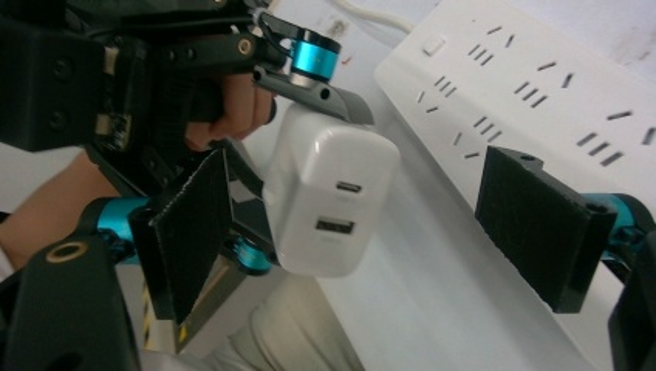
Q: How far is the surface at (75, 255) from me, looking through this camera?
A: It's about 6.6 centimeters away.
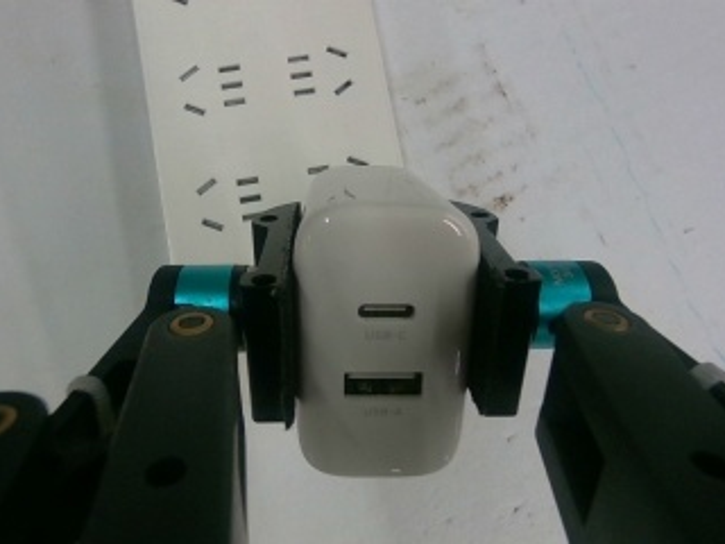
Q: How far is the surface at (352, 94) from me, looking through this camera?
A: It's about 17.7 centimeters away.
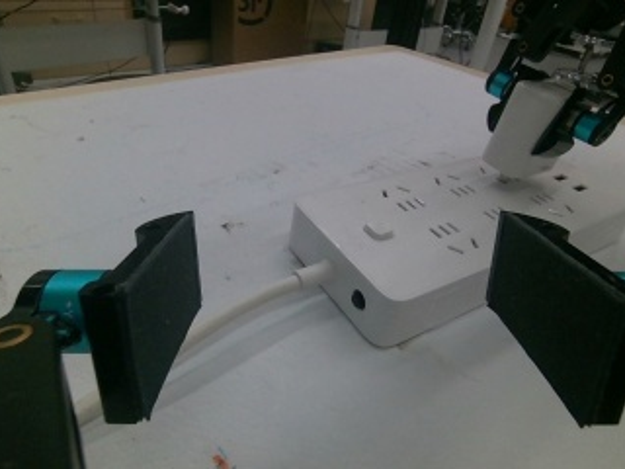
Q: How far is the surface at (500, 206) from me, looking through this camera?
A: It's about 24.4 centimeters away.
